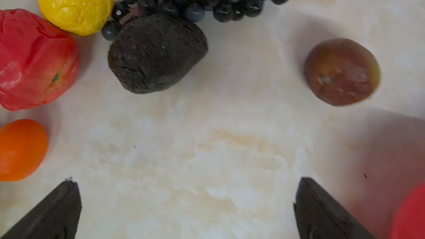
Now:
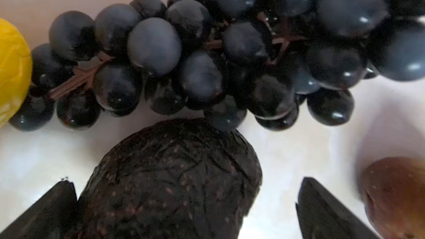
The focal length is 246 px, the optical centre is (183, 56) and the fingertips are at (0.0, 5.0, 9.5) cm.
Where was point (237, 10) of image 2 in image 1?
out of view
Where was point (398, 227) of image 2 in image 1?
[316, 75]
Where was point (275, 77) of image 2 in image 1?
out of view
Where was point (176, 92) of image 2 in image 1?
[172, 4]
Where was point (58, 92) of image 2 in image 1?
[123, 20]
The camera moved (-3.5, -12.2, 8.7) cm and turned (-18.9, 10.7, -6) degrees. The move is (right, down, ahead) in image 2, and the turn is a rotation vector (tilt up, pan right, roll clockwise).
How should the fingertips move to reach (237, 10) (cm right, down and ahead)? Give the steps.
In image 1: out of view, so can't triangulate
Depth by eye ≈ 8.8 cm
Right of the camera = (x − centre x) × depth / focal length = (237 − 183) × 8.8 / 246 = 1.9 cm
Down from the camera = (y − centre y) × depth / focal length = (10 − 56) × 8.8 / 246 = -1.6 cm
From the fingertips = (right, down, depth) − fingertips = (1.9, -1.6, 8.8) − (0.0, 5.0, 9.5) = (1.9, -6.6, -0.7) cm
Between the fingers? no
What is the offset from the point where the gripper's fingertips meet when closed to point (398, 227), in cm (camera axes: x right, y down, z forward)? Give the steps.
In image 1: (316, 75)
Lens distortion: small
Corrected for the turn = (316, 75) rotated by (18.9, -10.7, 6) degrees = (265, 5)
Parallax in y = 5 − 227 = -222 px
Pixels from centre = 5 − 56 = -51 px
Depth = (focal length × move down − pixels from centre × move ahead) / parallax = (246 × (-12.2) − (-51) × 8.7) / (-222) = (-3001.2 − (-443.7)) / (-222) = -2557.5 / (-222) = 11.5 cm
Right of the camera ≈ 10.1 cm
Down from the camera ≈ 7.5 cm
From the fingertips = (right, down, depth) − fingertips = (10.1, 7.5, 11.5) − (0.0, 5.0, 9.5) = (10.1, 2.5, 2.0) cm
Between the fingers? no
